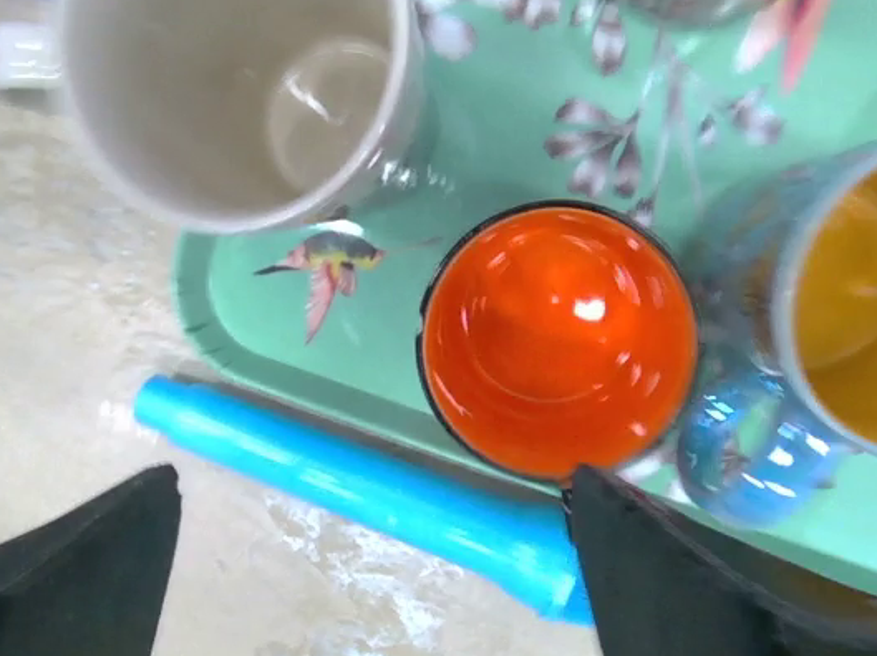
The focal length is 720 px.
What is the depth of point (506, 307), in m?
0.296
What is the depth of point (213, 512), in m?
0.361
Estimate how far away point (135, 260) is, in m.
0.340
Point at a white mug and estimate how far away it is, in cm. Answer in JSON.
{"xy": [241, 88], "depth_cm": 26.3}
